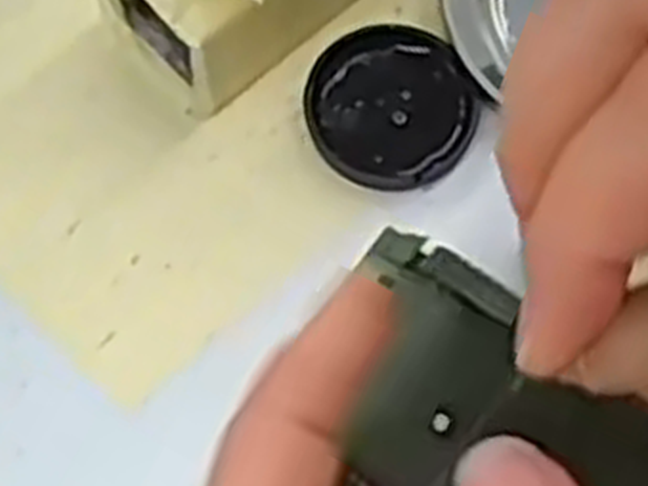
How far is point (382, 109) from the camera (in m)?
0.277
